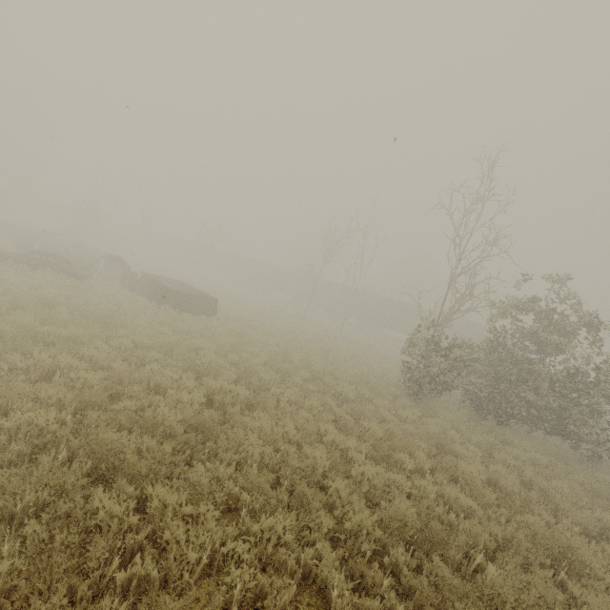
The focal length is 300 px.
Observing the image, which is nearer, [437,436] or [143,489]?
[143,489]

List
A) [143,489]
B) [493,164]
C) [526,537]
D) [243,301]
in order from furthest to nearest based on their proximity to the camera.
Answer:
[243,301] > [493,164] > [526,537] > [143,489]

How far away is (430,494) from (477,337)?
106ft

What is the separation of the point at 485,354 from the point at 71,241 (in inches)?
1075

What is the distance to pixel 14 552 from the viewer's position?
10.9 ft

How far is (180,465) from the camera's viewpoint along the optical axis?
5051 mm

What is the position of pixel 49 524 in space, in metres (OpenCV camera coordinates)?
(-3.18, 2.73, 3.79)

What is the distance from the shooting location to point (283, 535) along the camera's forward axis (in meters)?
4.42

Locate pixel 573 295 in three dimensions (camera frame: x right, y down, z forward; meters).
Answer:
(10.62, -0.36, 12.07)

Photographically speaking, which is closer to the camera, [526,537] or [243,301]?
[526,537]

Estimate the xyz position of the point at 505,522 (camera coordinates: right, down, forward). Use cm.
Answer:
(427, 464, 649)

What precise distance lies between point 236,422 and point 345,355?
13.4 metres

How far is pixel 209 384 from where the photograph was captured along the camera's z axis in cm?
809

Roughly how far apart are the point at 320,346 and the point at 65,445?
15038mm

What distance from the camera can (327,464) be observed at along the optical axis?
5938 mm

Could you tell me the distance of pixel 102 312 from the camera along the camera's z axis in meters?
12.1

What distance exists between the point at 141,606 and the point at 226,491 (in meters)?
1.89

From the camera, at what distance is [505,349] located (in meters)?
13.3

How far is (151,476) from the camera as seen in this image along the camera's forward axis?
4363 mm

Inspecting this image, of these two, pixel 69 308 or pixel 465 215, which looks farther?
pixel 465 215

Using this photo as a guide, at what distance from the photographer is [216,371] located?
10.3 metres

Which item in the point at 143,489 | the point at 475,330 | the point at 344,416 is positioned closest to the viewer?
the point at 143,489

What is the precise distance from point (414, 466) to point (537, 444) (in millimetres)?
7515
